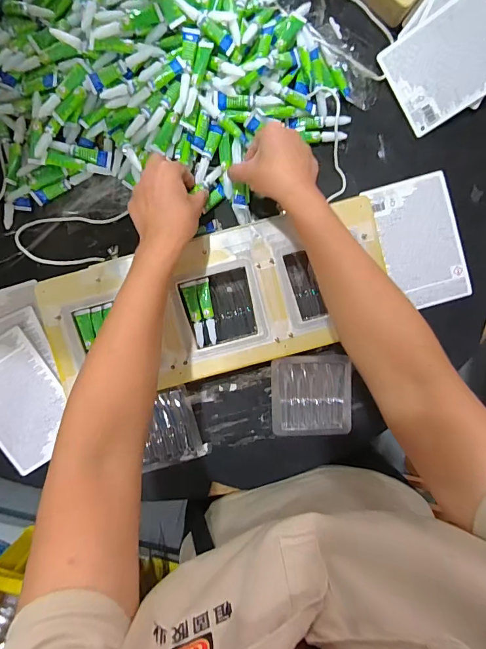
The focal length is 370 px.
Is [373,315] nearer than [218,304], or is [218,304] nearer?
[373,315]

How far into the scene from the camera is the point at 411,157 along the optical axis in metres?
0.499

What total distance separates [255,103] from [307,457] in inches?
19.01

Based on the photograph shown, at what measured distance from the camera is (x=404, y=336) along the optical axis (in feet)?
1.078

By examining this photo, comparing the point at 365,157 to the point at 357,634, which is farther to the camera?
the point at 365,157

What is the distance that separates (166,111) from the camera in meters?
0.448

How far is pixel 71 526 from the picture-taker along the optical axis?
26.2 centimetres

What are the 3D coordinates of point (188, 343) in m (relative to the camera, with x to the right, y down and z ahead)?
(-0.068, 0.023, 0.469)

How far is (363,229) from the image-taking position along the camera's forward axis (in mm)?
463

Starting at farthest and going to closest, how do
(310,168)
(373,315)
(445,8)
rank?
(445,8)
(310,168)
(373,315)

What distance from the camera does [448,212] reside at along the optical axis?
1.626 feet

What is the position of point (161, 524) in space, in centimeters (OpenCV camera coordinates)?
(-12.7, 31.1, 58.2)

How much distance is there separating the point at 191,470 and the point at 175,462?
2.5cm

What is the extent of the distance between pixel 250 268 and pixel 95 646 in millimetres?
368

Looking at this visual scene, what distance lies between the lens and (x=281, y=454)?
1.819 ft

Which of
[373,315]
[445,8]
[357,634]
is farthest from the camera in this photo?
[445,8]

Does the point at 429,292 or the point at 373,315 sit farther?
the point at 429,292

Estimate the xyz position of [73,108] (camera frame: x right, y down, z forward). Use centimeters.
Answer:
(-20.5, -26.1, 45.3)

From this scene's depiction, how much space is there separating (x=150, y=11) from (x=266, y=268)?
31.9 cm

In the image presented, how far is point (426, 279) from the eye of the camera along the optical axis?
1.672ft

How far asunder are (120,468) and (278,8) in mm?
560

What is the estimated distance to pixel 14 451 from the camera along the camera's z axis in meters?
0.493

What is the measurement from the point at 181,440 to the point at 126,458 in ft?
0.641
